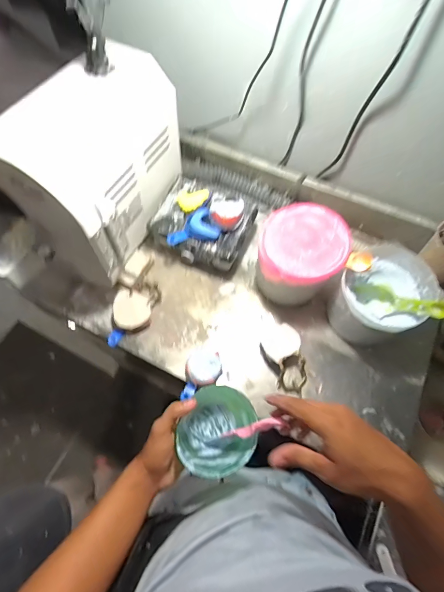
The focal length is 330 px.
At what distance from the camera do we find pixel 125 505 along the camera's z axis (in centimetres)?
42.1

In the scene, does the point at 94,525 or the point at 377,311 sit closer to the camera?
the point at 94,525

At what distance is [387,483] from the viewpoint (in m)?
0.342

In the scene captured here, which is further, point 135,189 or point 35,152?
point 135,189

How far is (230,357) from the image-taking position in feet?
2.258

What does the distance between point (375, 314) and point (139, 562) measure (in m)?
0.533

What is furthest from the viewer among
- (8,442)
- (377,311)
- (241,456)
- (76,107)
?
(8,442)

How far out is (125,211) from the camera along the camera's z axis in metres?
0.640

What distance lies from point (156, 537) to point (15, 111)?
2.163ft

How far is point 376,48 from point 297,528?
656mm

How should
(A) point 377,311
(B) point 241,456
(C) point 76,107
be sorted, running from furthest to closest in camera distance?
(A) point 377,311
(C) point 76,107
(B) point 241,456

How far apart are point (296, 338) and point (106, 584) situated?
0.470 metres

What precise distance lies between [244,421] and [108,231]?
37.5 centimetres

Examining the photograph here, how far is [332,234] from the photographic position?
0.599m

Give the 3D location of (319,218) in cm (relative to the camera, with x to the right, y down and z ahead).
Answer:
(18.3, -14.5, 60.7)

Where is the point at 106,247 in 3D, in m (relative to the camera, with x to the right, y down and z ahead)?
(-0.197, -0.083, 0.552)

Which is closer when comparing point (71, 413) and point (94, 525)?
point (94, 525)

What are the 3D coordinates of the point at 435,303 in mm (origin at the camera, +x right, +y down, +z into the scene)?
(349, 12, 538)

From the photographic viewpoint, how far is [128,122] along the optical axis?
58.3 centimetres

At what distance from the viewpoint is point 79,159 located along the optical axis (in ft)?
1.800

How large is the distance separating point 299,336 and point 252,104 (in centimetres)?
47.9

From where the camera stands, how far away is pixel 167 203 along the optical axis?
72.8 cm

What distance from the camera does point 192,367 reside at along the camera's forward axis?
0.650 metres
